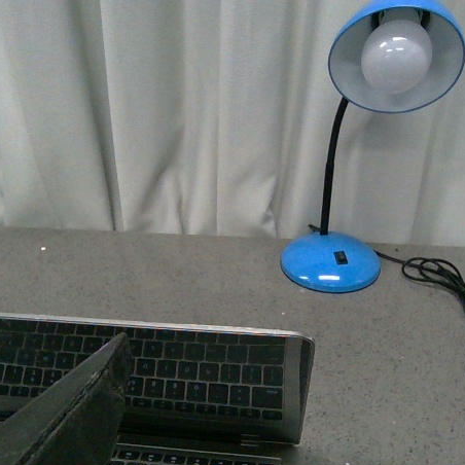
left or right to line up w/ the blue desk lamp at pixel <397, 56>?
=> right
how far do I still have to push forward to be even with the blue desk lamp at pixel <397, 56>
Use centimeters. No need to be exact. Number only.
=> 31
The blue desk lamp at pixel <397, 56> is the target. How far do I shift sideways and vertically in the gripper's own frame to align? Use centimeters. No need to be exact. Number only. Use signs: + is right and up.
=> (11, 4)
